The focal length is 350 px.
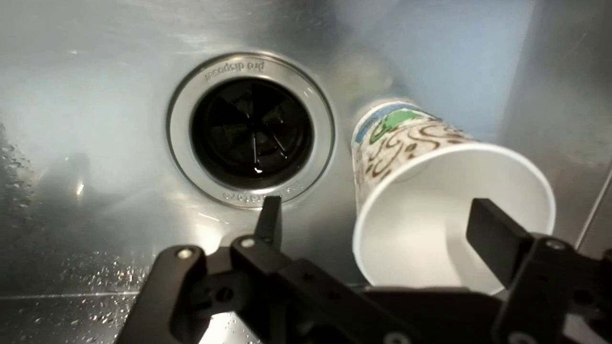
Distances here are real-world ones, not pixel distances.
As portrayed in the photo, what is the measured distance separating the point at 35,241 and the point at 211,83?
188 millimetres

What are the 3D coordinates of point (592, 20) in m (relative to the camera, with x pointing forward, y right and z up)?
(0.228, 0.185, 0.099)

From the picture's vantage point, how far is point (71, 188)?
0.254m

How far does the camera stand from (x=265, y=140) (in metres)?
0.286

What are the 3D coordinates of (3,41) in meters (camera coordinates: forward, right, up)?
(0.206, -0.179, 0.077)

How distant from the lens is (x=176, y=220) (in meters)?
0.274

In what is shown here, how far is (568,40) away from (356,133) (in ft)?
0.502

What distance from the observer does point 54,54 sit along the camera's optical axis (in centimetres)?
21.2

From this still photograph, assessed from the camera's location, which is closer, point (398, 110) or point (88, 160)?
point (398, 110)

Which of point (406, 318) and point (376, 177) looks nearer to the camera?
point (406, 318)

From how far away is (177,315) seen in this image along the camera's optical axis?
0.274ft

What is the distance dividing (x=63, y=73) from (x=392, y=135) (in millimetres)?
203

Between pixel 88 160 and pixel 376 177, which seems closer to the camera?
pixel 376 177

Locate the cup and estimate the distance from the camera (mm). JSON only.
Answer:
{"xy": [407, 144], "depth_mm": 161}

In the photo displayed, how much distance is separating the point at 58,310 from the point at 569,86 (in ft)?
1.437

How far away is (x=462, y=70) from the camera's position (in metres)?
0.238

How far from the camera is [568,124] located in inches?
10.35

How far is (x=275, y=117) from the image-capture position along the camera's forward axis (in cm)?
27.6

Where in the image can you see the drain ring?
(180,131)
